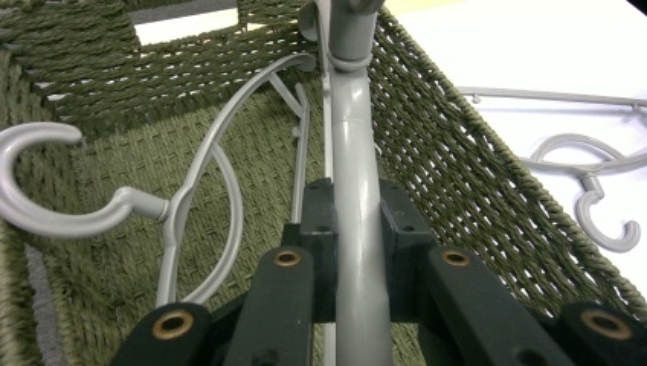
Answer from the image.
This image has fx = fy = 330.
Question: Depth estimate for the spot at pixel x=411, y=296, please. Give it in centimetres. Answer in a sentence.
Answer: Measured from the camera, the spot at pixel x=411, y=296 is 8 centimetres away.

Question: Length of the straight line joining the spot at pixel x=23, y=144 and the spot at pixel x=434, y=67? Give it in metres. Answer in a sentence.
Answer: The segment joining the spot at pixel x=23, y=144 and the spot at pixel x=434, y=67 has a length of 0.23 metres.

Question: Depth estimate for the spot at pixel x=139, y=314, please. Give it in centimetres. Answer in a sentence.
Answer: Along the camera's viewing axis, the spot at pixel x=139, y=314 is 23 centimetres out.

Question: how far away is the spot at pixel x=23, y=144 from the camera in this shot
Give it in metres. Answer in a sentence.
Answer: The spot at pixel x=23, y=144 sits 0.15 metres from the camera.

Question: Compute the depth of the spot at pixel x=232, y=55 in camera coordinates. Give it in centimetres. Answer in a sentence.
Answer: In this image, the depth of the spot at pixel x=232, y=55 is roughly 31 centimetres.

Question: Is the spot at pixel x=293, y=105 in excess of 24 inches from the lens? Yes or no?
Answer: No

